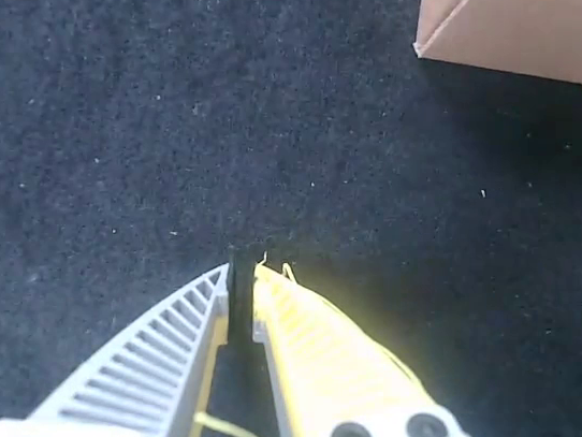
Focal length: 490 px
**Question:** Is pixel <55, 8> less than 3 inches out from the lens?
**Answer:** No

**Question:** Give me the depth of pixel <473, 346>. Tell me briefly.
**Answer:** Looks like 5.3 inches.

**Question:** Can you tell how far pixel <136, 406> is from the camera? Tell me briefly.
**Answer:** It's 3.3 inches away.

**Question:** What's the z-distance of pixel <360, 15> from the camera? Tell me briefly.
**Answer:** Around 5.5 inches.

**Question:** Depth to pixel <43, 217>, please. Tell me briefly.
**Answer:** Estimated at 5.2 inches.

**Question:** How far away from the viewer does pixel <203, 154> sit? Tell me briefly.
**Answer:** Depth: 5.3 inches.

